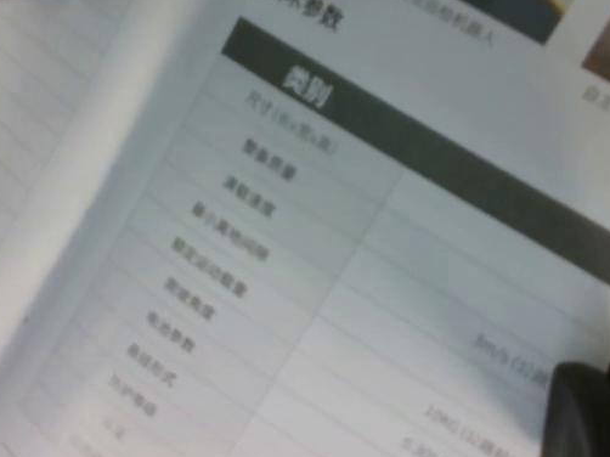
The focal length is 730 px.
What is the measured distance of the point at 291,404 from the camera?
0.467ft

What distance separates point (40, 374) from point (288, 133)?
0.077m

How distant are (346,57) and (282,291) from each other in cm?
4.6

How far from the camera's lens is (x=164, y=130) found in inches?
6.06

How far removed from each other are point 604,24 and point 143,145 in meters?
0.092

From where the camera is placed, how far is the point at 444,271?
13.3 cm

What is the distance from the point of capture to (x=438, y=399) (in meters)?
0.134

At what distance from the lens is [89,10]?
15.9 cm

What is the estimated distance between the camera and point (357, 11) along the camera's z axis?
0.138 metres

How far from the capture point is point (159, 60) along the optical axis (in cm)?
15.4

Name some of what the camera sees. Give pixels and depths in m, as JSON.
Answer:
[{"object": "dark grey header bar", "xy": [434, 161], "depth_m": 0.133}, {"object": "glossy white page", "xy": [384, 283], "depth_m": 0.138}]

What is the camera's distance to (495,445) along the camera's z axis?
0.429ft

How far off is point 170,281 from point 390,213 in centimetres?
4.8

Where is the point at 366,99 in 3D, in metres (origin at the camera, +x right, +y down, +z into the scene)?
(0.011, -0.024, 0.137)

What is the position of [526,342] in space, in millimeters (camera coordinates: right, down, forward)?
(39, 20, 129)
